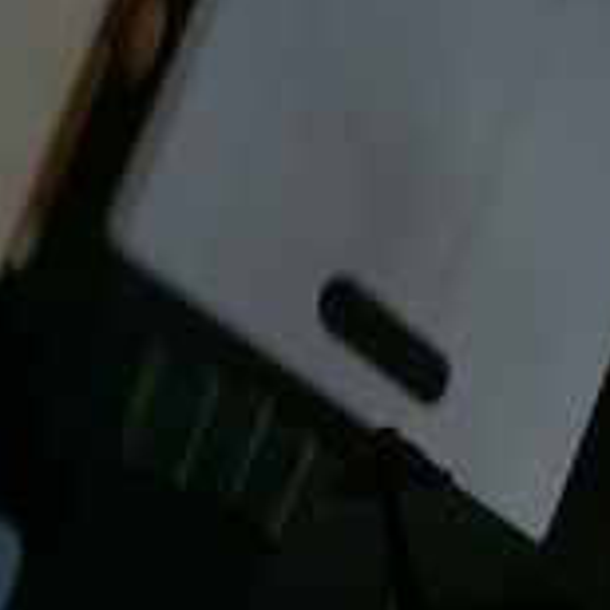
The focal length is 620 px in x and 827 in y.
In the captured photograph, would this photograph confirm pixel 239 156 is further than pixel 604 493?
No

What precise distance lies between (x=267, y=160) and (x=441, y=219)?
0.278 ft

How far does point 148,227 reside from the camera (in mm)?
250

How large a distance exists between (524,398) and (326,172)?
0.144 m

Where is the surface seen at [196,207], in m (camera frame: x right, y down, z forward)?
(-0.043, -0.028, 0.252)

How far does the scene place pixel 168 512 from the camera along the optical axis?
267mm

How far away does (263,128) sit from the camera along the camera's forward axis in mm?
253

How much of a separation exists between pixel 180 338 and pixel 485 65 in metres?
0.162

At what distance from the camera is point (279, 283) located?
0.266 m

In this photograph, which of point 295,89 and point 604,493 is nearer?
point 295,89

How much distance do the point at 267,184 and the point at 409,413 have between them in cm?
10.9

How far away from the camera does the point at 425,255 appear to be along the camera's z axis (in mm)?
287

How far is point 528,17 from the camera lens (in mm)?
287

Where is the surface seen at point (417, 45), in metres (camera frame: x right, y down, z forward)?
(0.048, -0.083, 0.268)

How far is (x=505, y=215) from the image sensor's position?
0.978 ft

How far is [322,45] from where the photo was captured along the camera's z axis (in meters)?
0.255

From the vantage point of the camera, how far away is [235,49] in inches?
9.71

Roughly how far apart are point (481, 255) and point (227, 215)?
123mm

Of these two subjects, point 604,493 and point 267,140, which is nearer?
point 267,140

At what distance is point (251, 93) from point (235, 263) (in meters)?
0.051

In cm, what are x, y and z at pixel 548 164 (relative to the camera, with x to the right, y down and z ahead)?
(12.0, -5.2, 30.2)
